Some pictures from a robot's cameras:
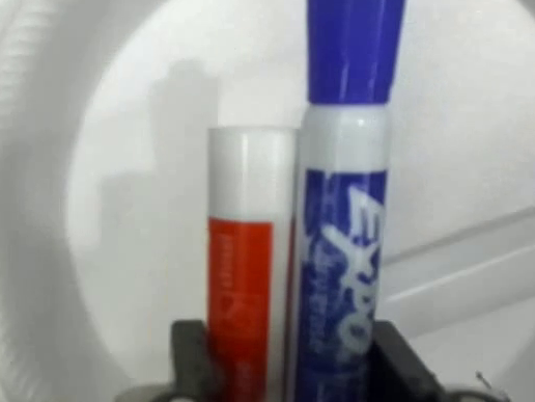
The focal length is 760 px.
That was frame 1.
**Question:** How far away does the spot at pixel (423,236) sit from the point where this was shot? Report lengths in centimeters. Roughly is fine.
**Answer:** 24cm

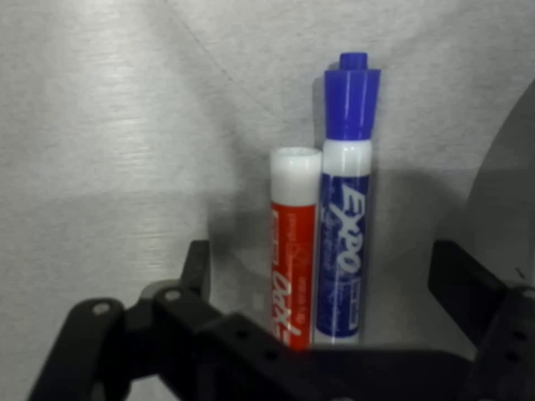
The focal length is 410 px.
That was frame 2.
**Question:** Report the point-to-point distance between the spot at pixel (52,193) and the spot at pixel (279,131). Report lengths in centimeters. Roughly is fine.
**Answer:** 10cm

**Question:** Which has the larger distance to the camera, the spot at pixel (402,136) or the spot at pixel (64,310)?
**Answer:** The spot at pixel (64,310)

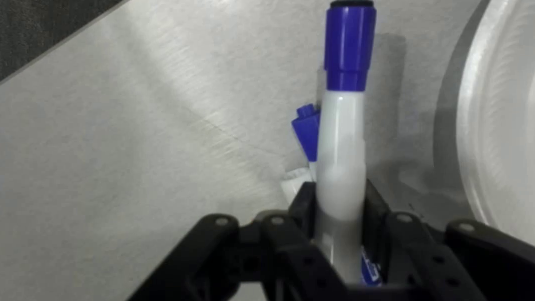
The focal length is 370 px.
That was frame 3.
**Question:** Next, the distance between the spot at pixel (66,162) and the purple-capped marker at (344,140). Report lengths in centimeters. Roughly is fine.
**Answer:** 19cm

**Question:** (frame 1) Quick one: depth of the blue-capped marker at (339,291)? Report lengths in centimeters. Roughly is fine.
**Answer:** 15cm

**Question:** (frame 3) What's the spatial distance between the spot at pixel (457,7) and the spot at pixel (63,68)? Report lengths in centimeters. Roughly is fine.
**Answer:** 22cm

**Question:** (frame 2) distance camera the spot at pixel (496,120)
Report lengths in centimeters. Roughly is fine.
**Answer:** 15cm

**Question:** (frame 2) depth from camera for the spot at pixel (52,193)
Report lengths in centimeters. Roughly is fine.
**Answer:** 16cm

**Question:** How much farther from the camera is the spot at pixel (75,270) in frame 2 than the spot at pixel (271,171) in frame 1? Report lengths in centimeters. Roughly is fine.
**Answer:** 3cm

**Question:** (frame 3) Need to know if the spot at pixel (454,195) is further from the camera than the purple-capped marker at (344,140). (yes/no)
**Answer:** Yes

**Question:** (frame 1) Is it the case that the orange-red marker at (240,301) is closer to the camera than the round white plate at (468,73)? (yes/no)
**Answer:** Yes

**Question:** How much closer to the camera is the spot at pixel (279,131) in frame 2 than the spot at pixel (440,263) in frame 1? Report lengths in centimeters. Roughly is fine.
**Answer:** 8cm

